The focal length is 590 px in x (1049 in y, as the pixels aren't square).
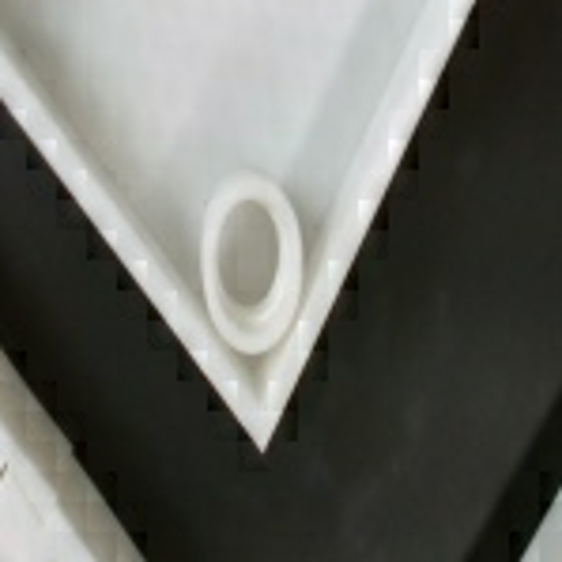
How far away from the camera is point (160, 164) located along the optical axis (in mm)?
205

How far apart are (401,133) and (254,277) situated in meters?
0.06

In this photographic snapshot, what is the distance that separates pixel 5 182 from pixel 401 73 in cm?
13.6

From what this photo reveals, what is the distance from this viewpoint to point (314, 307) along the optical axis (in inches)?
7.54

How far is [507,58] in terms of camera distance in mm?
228

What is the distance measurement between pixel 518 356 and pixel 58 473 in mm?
175

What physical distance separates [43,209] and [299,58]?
93 millimetres

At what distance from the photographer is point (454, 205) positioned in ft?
0.75

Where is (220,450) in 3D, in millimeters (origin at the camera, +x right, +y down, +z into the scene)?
(-22, 36, 220)

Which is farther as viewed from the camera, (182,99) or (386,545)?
(386,545)

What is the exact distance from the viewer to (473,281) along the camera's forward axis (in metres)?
0.23

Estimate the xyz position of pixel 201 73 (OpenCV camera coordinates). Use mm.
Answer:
(-27, -40, 205)

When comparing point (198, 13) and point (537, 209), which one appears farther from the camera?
point (537, 209)

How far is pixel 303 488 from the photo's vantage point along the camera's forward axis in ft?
0.74

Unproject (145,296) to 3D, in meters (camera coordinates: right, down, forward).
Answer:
(-0.048, 0.003, 0.211)

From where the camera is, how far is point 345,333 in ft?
0.74

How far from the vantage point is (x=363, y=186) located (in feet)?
0.63

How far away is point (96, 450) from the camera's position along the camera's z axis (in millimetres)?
212

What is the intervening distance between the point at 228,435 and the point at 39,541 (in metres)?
0.07

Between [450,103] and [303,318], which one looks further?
[450,103]

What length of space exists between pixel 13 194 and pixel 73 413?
4.7cm
